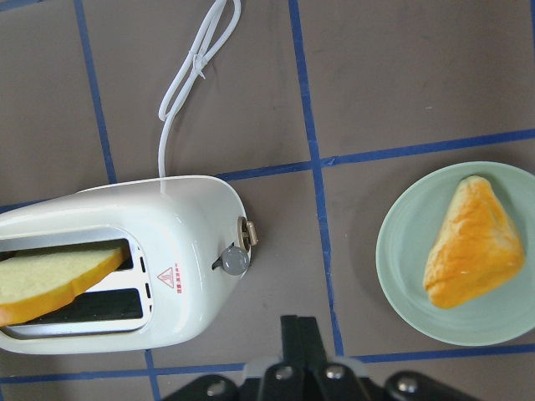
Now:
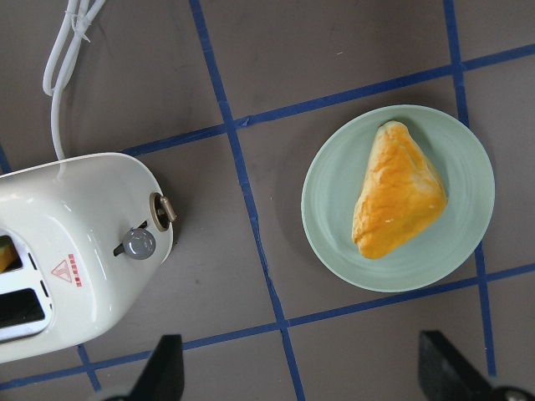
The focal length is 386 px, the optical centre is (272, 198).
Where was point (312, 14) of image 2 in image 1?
[407, 70]
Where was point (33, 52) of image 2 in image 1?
[153, 82]
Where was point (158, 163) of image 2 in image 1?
[245, 190]
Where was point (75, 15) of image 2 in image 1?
[196, 55]
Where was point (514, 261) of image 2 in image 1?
out of view
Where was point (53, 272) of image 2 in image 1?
[158, 277]
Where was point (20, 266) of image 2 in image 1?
[131, 267]
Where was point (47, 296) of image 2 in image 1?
[149, 297]
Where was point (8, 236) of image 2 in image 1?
[126, 239]
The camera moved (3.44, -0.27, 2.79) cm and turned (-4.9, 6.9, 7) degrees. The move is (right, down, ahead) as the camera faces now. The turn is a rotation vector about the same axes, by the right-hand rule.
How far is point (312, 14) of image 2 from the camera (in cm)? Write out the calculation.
In image 1: (407, 70)
Lens distortion: small
With the camera's turn undone = (407, 70) rotated by (4.9, -6.9, -7) degrees = (342, 24)
Parallax in x = 342 - 312 = 30 px
Pixels from centre = 342 - 272 = 70 px
Depth = (focal length * move right - pixels from centre * move ahead) / parallax = (386 * 3.44 - 70 * 2.79) / 30 = (1327.84 - 195.3) / 30 = 1132.54 / 30 = 37.8 cm
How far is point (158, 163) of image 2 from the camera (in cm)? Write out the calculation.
In image 1: (245, 190)
Lens distortion: small
With the camera's turn undone = (245, 190) rotated by (4.9, -6.9, -7) degrees = (195, 163)
Parallax in x = 195 - 158 = 37 px
Pixels from centre = 195 - 272 = -77 px
Depth = (focal length * move right - pixels from centre * move ahead) / parallax = (386 * 3.44 - (-77) * 2.79) / 37 = (1327.84 - (-214.83)) / 37 = 1542.67 / 37 = 41.7 cm
